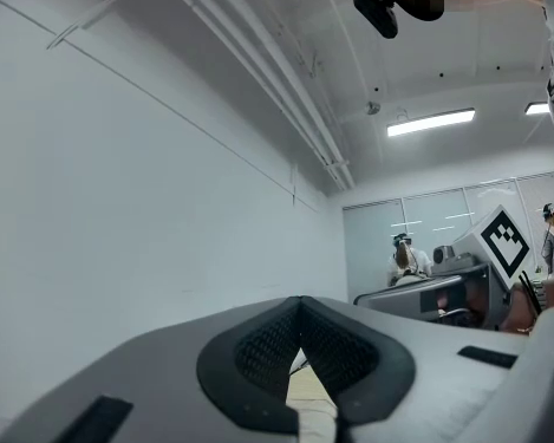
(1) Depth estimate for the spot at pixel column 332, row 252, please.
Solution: 2.959 meters
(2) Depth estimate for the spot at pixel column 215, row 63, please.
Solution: 1.288 meters
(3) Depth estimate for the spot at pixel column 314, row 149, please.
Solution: 2.093 meters
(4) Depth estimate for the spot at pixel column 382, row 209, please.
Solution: 2.668 meters
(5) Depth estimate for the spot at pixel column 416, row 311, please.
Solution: 0.124 meters
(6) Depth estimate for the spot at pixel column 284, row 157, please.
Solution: 2.133 meters
